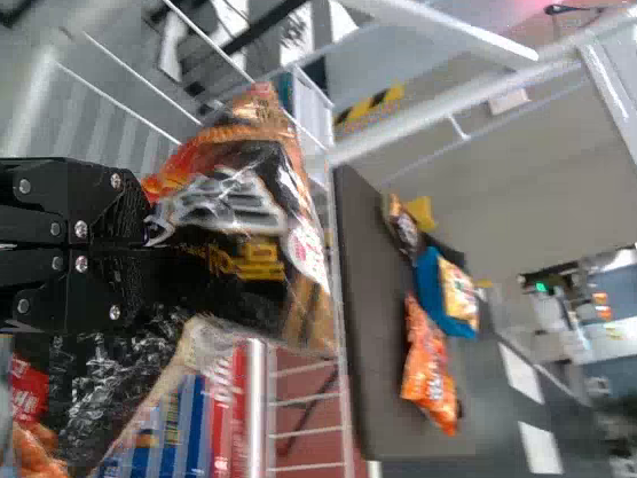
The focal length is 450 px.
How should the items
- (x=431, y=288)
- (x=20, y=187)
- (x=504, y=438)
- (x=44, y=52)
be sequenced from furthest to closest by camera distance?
(x=504, y=438) > (x=431, y=288) > (x=44, y=52) > (x=20, y=187)

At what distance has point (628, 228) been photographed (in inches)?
65.36

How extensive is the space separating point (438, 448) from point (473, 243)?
34.31 inches

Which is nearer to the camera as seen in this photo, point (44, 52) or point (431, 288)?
point (44, 52)

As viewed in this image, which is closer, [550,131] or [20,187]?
[20,187]

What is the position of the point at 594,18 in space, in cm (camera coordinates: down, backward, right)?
(-71.0, -146.2, 88.6)

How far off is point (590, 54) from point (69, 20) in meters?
0.40

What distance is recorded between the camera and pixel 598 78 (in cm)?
34.9

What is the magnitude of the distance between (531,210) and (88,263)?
1696 mm

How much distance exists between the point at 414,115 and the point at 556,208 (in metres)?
1.38

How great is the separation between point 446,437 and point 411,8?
45.25 inches

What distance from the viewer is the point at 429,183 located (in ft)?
5.33

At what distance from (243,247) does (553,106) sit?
148.6cm

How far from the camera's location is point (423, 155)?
158.9cm

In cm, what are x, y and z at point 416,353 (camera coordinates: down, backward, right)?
(28.9, -113.5, 24.6)

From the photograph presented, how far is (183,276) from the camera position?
166 mm

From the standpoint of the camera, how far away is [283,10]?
187.4 cm

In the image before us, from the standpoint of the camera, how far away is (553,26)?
1.58 m

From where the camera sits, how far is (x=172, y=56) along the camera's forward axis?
1.95 meters

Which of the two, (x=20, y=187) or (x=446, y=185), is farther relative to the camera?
(x=446, y=185)

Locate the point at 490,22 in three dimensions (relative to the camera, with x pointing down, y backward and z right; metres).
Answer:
(-0.835, -1.742, 0.662)

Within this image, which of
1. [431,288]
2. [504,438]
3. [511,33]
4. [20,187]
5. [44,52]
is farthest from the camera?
[504,438]

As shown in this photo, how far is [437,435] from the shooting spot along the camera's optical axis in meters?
1.16
